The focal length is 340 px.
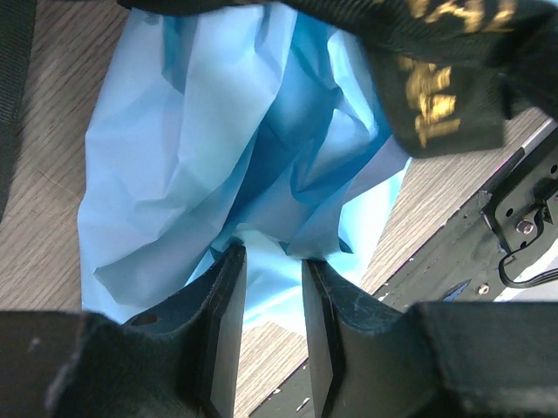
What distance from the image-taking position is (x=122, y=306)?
108 millimetres

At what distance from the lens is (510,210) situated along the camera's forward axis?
0.224 metres

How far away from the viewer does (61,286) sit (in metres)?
0.142

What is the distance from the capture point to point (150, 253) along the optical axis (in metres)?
0.104

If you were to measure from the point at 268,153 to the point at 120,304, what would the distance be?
0.067 m

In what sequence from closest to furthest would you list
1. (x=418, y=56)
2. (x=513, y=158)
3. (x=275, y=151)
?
(x=418, y=56) < (x=275, y=151) < (x=513, y=158)

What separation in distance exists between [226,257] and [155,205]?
0.138ft

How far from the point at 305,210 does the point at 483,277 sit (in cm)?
20.7

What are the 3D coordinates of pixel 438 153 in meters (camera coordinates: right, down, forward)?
(0.039, -0.014, 0.083)

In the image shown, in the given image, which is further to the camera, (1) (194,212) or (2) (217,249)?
(2) (217,249)

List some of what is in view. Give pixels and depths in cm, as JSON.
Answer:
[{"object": "paper", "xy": [219, 158], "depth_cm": 8.6}, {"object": "ribbon", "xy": [436, 96], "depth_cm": 7.3}]

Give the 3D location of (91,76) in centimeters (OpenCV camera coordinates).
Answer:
(-6.5, -4.6, 11.6)

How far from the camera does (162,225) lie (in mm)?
94

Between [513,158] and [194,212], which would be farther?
[513,158]

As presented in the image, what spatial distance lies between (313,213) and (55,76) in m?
0.097

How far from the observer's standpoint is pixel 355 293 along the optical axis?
0.299ft

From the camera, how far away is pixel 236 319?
11.7cm

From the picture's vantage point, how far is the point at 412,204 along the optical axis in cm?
19.8
